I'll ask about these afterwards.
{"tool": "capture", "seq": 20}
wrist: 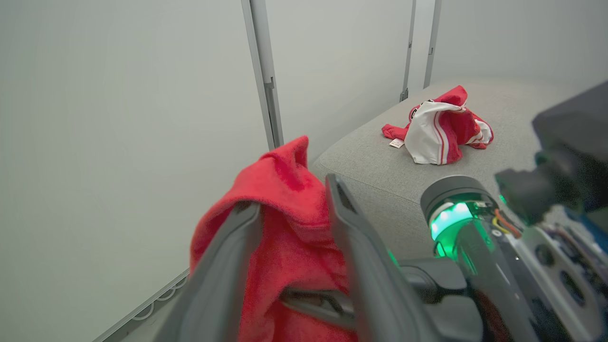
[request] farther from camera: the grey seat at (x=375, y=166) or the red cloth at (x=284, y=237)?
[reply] grey seat
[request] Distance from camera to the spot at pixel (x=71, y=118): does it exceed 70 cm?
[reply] No
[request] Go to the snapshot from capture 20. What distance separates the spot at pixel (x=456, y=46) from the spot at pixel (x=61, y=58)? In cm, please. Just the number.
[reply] 157.6
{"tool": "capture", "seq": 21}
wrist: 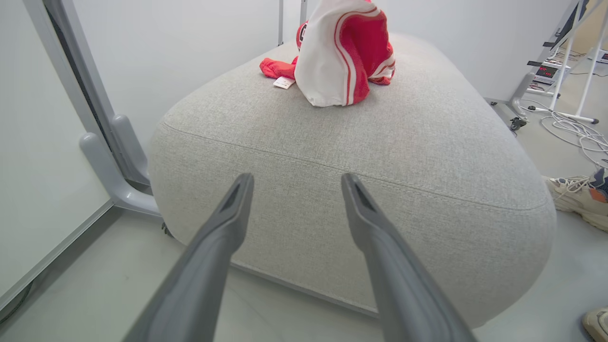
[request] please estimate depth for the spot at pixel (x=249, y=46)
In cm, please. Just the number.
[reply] 101.6
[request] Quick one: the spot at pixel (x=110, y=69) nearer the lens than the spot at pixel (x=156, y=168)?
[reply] No
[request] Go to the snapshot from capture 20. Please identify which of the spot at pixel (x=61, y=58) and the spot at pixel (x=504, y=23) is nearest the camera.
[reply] spot at pixel (x=61, y=58)
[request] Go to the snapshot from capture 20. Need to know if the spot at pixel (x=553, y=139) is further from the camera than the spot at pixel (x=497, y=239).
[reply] No
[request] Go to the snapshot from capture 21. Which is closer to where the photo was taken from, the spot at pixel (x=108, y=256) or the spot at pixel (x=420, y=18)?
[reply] spot at pixel (x=108, y=256)
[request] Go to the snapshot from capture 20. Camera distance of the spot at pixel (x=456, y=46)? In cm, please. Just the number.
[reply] 122.7
